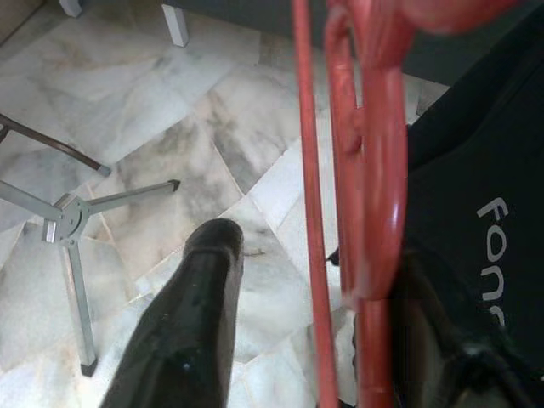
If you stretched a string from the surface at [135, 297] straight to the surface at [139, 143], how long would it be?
around 432 mm

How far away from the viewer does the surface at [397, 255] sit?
around 65 mm

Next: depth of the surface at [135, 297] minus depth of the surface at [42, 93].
around -227 mm

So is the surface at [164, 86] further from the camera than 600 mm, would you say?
yes

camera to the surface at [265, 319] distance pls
around 799 mm

